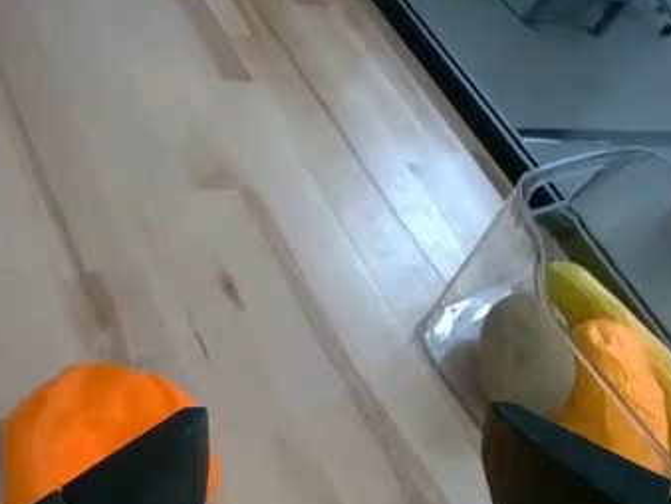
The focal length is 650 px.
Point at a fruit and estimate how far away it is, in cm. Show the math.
Location: (96, 435)
Opposite edges: (3, 465), (154, 373)
Size in pixels = sqrt((154 - 3)^2 + (465 - 373)^2) = 177 px
True size ≈ 5.6 cm
Depth = focal length * true size / size in pixels = 650 * 5.6 / 177 = 20.6 cm
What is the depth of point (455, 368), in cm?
36.5
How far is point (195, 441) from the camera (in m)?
0.094
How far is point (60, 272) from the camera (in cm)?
30.1
